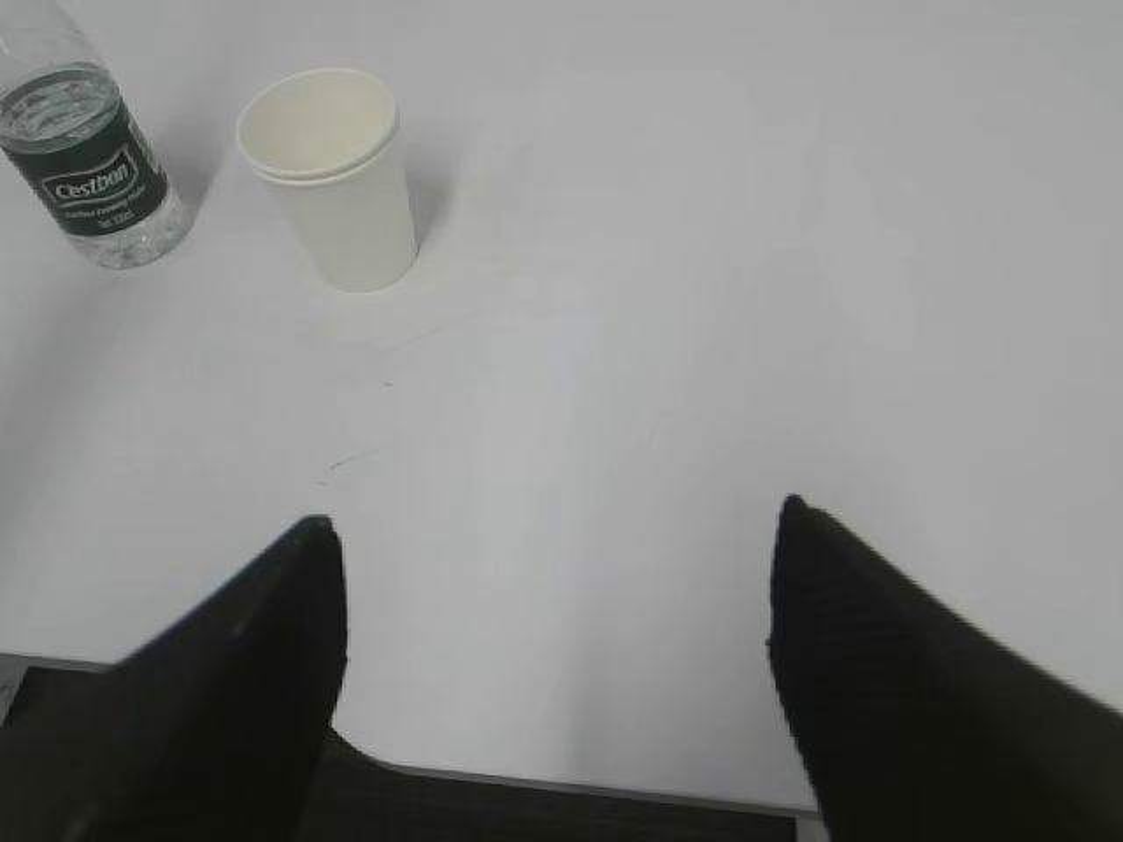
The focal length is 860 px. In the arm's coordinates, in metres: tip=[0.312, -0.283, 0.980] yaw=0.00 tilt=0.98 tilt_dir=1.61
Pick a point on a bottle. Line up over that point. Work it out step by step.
Bottle: pixel (88, 158)
Going straight down, the gripper lands at: (584, 785)
Gap right in the image ≈ -0.224 m
Gap up in the image ≈ 0.266 m
Image right, in the arm's axes = (cos(yaw), sin(yaw)) = (cos(0.00), sin(0.00)) = (1.000, 0.000)
Image up, in the arm's axes = (-sin(yaw), cos(yaw)) = (0.000, 1.000)
Move = gap right × image right + gap up × image up = -0.224 × (1.000, 0.000) + 0.266 × (0.000, 1.000) = (-0.224, 0.266) m
Goal = tip + move = (0.312, -0.283) + (-0.224, 0.266) = (0.088, -0.017) m
Length of the move = √((-0.224)² + 0.266²) = 0.348 m
Lined up before the move (within 0.02 m)? 0.348 ≥ 0.02, so no
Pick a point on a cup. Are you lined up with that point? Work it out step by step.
Cup: pixel (334, 176)
Going straight down, the gripper lands at: (584, 785)
Gap right in the image ≈ -0.098 m
Gap up in the image ≈ 0.228 m
Image right, in the arm's axes = (cos(yaw), sin(yaw)) = (cos(0.00), sin(0.00)) = (1.000, 0.000)
Image up, in the arm's axes = (-sin(yaw), cos(yaw)) = (0.000, 1.000)
Move = gap right × image right + gap up × image up = -0.098 × (1.000, 0.000) + 0.228 × (0.000, 1.000) = (-0.098, 0.228) m
Goal = tip + move = (0.312, -0.283) + (-0.098, 0.228) = (0.214, -0.055) m
Length of the move = √((-0.098)² + 0.228²) = 0.248 m
Lined up (within 0.02 m)? 0.248 ≥ 0.02, so no
